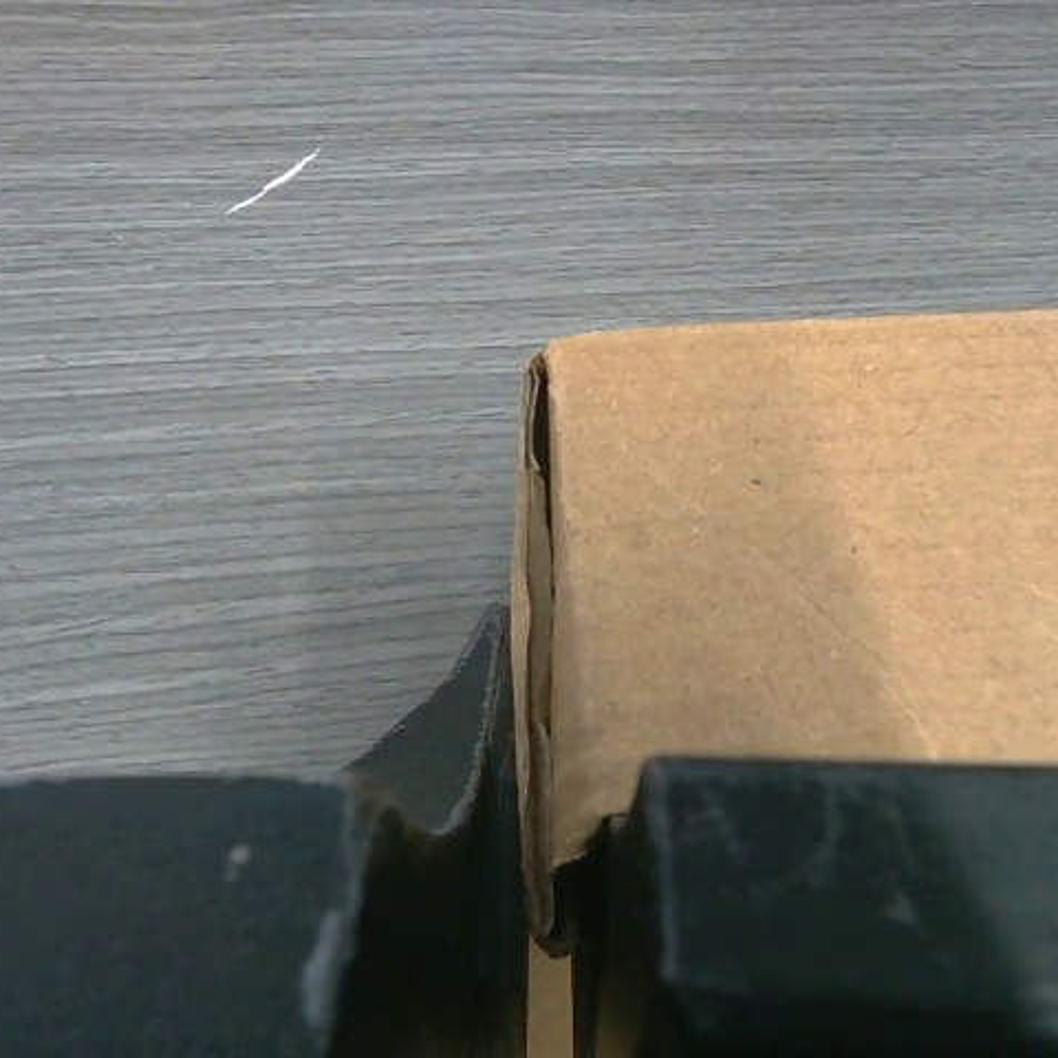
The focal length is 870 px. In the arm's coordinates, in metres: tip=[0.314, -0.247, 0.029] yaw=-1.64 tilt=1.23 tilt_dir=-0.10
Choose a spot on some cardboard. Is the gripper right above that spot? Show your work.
Cardboard: pixel (942, 538)
Spot straight below the gripper: (549, 639)
Offset right in the picture: about 0.026 m
Offset up in the picture: about -0.012 m (measured parallel to the ground, though from here the point appears above the landing spot)
Picture right, in the arm's axes = (cos(yaw), sin(yaw)) = (cos(-1.64), sin(-1.64)) = (-0.069, -0.998)
Picture up, in the arm's axes = (-sin(yaw), cos(yaw)) = (0.998, -0.069)
Move = offset right * picture right + offset up * picture up = 0.026 * (-0.069, -0.998) + (-0.012) * (0.998, -0.069) = (-0.014, -0.025) m
Target = tip + move = (0.314, -0.247) + (-0.014, -0.025) = (0.300, -0.272) m
Distance to move = sqrt((-0.014)^2 + (-0.025)^2) = 0.029 m
Lined up (within 0.02 m)? 0.029 >= 0.02, so no
